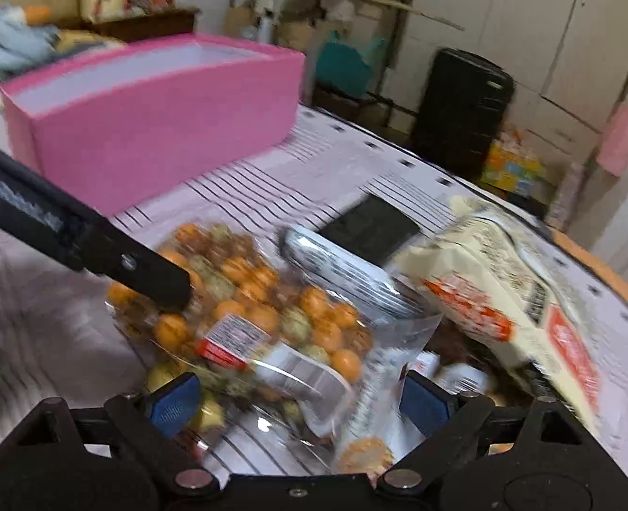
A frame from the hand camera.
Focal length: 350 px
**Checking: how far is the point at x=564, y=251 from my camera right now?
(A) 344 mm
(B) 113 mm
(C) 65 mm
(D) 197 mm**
(A) 344 mm

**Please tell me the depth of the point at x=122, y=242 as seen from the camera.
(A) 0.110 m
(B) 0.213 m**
(A) 0.110 m

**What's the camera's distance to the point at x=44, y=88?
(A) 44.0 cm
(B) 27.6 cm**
(B) 27.6 cm

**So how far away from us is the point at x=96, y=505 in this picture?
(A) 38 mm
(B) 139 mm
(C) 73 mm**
(A) 38 mm

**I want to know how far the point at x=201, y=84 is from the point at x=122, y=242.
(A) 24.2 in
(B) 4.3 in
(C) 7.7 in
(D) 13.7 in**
(C) 7.7 in

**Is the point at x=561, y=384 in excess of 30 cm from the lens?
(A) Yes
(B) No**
(B) No

